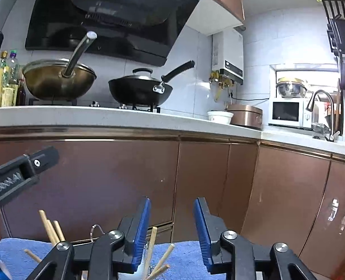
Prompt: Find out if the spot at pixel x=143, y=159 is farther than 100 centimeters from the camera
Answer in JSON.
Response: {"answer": false}

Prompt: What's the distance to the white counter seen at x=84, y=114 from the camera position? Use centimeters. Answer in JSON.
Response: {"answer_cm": 38.3}

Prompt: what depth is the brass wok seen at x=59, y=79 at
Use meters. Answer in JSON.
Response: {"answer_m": 0.487}

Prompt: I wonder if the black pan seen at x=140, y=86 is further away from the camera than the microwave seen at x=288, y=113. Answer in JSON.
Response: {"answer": false}

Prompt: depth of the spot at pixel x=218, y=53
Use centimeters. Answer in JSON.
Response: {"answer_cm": 135.2}

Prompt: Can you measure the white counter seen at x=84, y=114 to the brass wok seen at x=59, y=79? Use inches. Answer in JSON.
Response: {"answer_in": 10.0}

